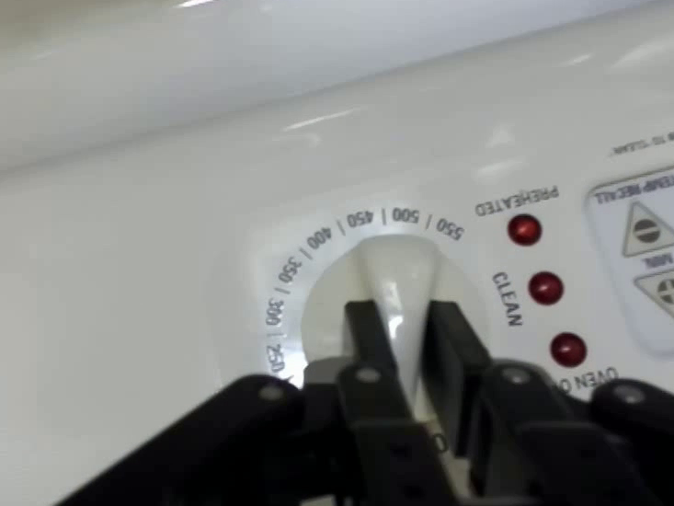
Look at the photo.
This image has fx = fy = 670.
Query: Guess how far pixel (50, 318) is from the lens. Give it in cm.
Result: I'd estimate 19.7 centimetres.
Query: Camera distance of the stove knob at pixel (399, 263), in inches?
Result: I'd estimate 7.4 inches.
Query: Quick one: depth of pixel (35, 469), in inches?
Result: 7.2 inches or so.
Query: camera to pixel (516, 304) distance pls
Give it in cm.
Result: Estimated at 19.4 centimetres.
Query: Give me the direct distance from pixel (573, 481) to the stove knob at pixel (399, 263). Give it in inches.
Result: approx 3.9 inches
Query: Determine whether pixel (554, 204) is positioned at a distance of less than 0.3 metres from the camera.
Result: Yep
